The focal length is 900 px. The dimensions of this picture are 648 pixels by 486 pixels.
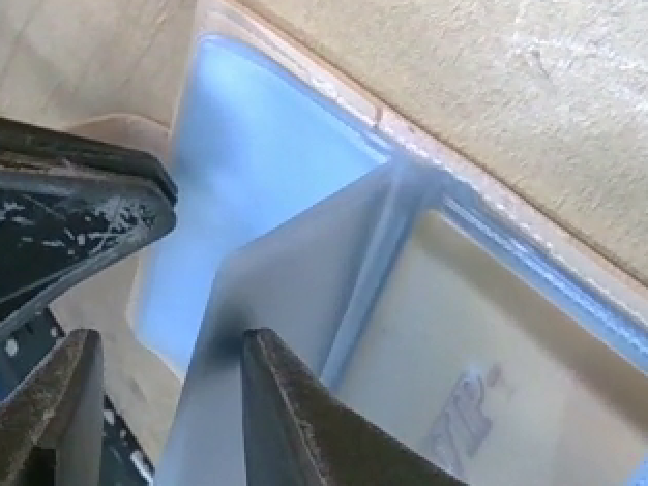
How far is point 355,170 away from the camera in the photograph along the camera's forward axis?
0.189 m

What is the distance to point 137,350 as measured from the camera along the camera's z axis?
0.276 m

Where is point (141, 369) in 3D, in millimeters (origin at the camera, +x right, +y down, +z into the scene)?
(-58, 40, 277)

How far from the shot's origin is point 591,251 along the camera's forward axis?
16.0 cm

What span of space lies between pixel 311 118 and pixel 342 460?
0.380 feet

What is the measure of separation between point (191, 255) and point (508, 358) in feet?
0.310

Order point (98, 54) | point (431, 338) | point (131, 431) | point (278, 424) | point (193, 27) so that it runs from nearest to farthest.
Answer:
point (278, 424)
point (431, 338)
point (193, 27)
point (98, 54)
point (131, 431)

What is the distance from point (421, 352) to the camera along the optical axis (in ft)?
0.622

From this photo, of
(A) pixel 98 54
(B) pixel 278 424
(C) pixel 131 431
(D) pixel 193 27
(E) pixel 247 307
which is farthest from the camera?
(C) pixel 131 431

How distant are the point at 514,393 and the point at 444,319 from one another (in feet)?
0.064

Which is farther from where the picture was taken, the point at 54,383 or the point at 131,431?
the point at 131,431

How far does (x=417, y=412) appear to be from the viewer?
0.634 ft

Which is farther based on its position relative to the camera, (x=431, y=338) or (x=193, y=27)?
(x=193, y=27)

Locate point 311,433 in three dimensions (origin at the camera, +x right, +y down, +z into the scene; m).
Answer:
(-0.002, 0.020, 0.097)

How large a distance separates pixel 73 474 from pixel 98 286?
0.193 metres

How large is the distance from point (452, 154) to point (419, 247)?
21mm

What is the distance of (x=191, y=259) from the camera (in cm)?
23.8

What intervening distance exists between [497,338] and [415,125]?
0.142ft

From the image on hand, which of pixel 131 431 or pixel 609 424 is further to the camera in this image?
pixel 131 431

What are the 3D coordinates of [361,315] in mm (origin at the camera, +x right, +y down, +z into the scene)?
(7, 15, 195)

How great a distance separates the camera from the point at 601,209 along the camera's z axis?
157 millimetres

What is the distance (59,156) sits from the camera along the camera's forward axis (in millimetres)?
185

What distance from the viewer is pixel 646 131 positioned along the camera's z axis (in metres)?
0.148
